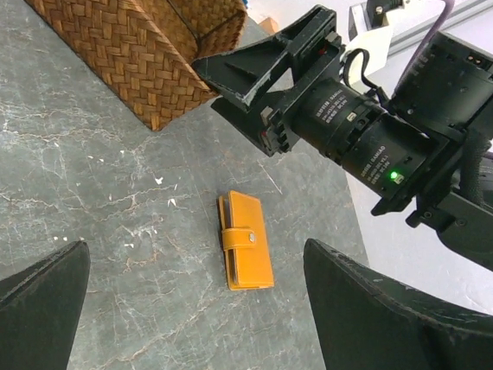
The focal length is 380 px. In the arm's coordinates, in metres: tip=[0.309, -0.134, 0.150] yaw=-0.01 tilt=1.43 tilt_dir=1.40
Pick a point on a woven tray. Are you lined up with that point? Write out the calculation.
Woven tray: pixel (138, 35)
Spot straight below the gripper: (31, 303)
Gap right in the picture ~ 0.014 m
Gap up in the picture ~ 0.201 m
Picture right, in the arm's axes = (cos(yaw), sin(yaw)) = (cos(-0.01), sin(-0.01)) = (1.000, -0.010)
Picture up, in the arm's axes = (-sin(yaw), cos(yaw)) = (0.010, 1.000)
Move = gap right * picture right + gap up * picture up = 0.014 * (1.000, -0.010) + 0.201 * (0.010, 1.000) = (0.016, 0.201) m
Target = tip + move = (0.309, -0.134) + (0.016, 0.201) = (0.325, 0.067) m
Distance to move = sqrt(0.016**2 + 0.201**2) = 0.202 m
Lined up (within 0.02 m)? 0.202 >= 0.02, so no
